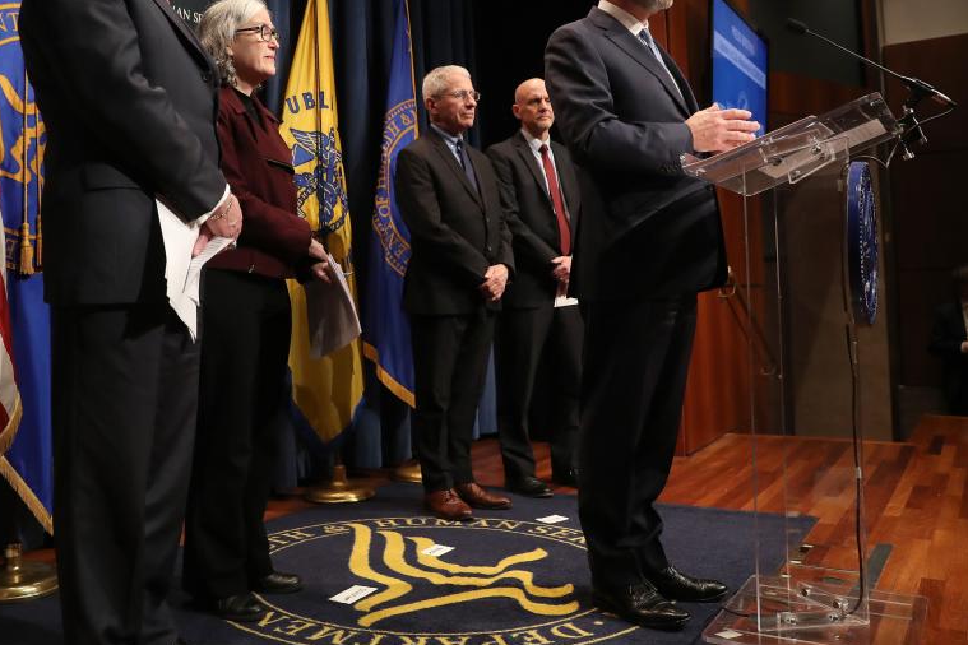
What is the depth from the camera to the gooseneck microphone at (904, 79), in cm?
205.1
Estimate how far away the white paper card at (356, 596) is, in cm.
240.6
